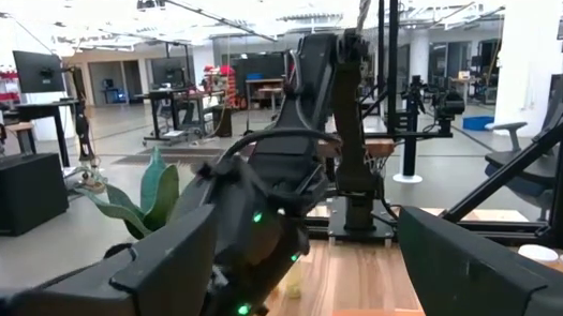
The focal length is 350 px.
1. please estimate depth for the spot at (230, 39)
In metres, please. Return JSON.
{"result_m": 5.41}
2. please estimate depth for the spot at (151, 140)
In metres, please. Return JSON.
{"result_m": 5.43}
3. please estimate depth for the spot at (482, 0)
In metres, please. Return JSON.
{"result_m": 4.71}
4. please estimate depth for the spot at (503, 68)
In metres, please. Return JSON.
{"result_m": 4.16}
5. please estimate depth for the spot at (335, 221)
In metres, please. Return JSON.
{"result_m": 0.74}
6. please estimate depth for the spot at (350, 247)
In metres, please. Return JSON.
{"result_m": 0.68}
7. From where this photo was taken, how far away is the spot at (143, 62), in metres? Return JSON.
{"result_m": 5.47}
